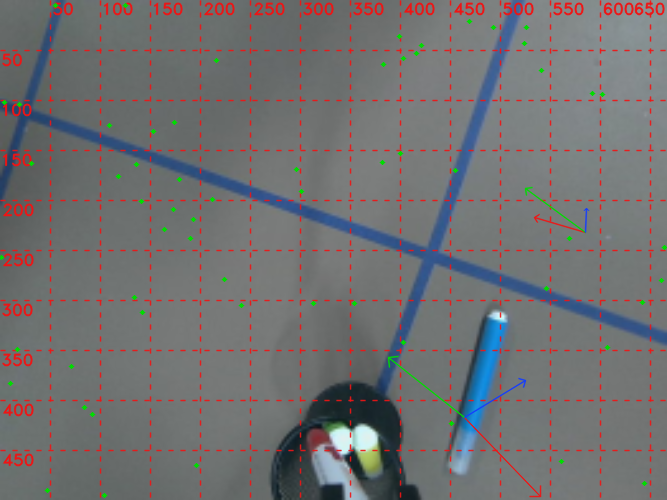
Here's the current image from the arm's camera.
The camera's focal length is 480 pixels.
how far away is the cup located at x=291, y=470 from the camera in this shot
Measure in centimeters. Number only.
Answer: 34.2
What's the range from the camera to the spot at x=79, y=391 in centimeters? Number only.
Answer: 44.8
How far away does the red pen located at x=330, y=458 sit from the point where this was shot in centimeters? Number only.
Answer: 22.4
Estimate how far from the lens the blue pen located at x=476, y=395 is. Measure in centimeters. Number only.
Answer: 38.5
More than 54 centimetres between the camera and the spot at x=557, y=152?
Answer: No
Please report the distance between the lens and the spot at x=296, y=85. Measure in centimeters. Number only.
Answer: 41.6
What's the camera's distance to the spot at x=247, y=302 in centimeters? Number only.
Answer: 42.4
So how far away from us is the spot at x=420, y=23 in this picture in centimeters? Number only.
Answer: 40.1
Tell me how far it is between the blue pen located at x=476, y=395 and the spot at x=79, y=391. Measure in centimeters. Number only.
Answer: 35.5
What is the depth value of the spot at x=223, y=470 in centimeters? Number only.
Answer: 42.8
